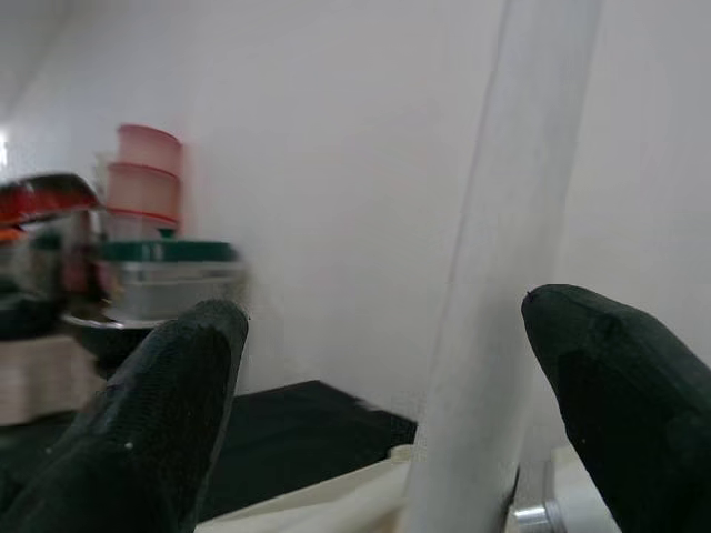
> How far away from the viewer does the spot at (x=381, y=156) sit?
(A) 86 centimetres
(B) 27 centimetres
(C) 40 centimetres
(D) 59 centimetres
(A) 86 centimetres
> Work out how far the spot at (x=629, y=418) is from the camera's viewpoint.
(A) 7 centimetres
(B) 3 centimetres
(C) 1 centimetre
(A) 7 centimetres
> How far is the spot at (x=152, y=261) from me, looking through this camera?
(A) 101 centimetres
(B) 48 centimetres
(A) 101 centimetres
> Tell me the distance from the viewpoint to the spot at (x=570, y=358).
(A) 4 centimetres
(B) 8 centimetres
(B) 8 centimetres
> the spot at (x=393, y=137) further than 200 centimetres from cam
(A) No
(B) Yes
(A) No
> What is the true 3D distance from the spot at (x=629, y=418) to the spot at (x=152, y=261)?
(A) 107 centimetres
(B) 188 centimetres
(A) 107 centimetres
